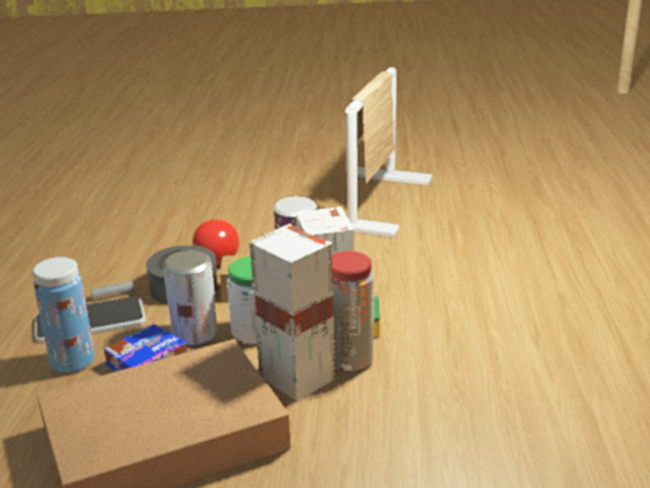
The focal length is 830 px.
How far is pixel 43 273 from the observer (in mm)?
1050

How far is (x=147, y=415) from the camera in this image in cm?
95.1

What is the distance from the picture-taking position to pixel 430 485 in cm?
92.1

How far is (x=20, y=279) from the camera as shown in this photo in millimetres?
1350

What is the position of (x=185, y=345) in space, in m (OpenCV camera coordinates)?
(-0.190, 0.139, 1.128)

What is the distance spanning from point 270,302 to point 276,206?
0.299 m

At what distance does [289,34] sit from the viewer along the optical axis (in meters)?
2.838

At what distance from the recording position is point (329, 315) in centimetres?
104.3

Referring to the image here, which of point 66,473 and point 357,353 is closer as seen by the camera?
point 66,473

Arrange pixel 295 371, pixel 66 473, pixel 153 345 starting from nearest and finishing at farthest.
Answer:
pixel 66 473, pixel 295 371, pixel 153 345

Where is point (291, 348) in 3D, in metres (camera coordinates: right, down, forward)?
(-0.042, 0.127, 1.021)

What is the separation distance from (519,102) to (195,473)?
1451 millimetres

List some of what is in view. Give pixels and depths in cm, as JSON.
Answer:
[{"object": "jar", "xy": [353, 310], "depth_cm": 105.8}, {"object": "box", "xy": [293, 310], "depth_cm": 99.3}, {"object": "can", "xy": [191, 296], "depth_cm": 112.6}]

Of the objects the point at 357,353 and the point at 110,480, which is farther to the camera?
the point at 357,353

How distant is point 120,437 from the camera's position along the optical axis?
918 mm

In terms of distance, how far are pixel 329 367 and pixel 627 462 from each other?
358 millimetres

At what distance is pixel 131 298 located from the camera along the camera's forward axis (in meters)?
1.272

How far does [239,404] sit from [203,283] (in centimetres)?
21.9
